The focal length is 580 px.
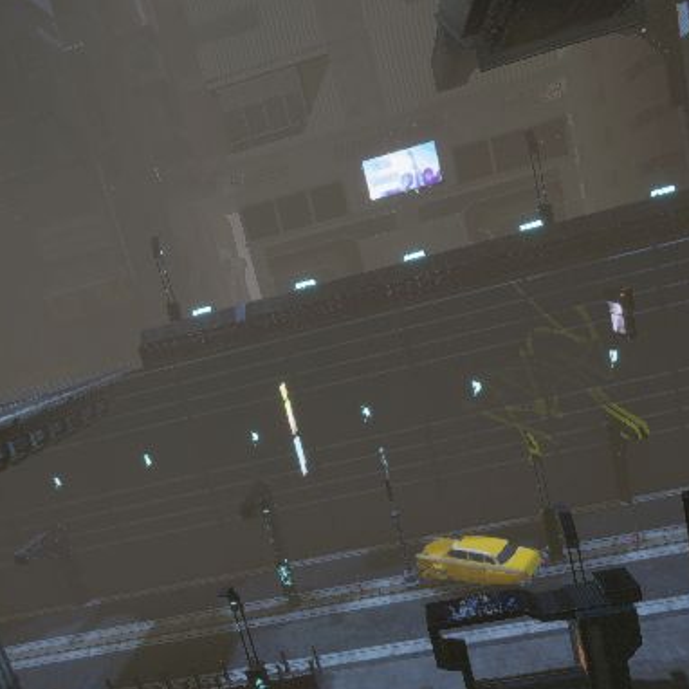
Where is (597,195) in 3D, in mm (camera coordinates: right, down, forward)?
(20611, -11922, 48572)

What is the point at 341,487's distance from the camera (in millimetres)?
29937

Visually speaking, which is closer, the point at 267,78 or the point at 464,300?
the point at 464,300

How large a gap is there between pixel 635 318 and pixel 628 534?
10039 mm

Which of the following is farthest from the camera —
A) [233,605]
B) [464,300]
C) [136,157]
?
[136,157]

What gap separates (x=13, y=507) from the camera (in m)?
31.8

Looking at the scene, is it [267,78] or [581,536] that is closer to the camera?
[581,536]

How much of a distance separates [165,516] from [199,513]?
1990 millimetres

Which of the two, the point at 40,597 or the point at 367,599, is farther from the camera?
the point at 40,597

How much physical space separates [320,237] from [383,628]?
2865cm

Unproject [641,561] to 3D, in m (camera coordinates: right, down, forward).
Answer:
(12.11, 8.94, 23.25)

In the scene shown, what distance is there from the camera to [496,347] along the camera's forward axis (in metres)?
28.5

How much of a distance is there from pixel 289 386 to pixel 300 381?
2.08 feet

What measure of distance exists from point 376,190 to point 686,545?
29545 millimetres

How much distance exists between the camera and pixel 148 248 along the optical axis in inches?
1749

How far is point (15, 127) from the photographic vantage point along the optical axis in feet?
132

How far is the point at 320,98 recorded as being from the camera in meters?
42.4

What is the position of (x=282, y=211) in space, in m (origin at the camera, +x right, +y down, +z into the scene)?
(-4.67, -9.69, 43.66)

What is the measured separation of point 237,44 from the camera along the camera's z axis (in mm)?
42349

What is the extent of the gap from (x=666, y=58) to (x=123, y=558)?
127 feet

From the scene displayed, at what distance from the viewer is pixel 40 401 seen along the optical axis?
2597 centimetres

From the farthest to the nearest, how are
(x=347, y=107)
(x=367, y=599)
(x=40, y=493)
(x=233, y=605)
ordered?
(x=347, y=107) → (x=40, y=493) → (x=367, y=599) → (x=233, y=605)

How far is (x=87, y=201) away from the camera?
44.0 metres
